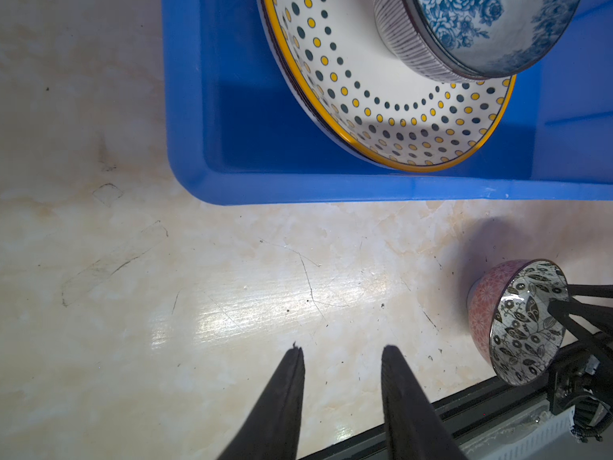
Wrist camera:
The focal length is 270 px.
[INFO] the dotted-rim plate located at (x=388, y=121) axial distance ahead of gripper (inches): 6
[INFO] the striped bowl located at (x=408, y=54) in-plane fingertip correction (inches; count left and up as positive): [-2, 4]
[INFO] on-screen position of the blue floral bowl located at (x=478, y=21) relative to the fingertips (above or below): above
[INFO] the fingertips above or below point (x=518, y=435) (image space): above
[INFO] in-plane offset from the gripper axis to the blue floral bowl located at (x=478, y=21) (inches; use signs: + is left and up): [-4, 4]
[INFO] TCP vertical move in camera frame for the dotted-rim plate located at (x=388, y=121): up
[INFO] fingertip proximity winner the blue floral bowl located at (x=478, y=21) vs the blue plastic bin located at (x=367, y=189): blue plastic bin
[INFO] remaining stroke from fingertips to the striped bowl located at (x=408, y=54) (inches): 4
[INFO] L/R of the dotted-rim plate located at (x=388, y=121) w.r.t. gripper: right
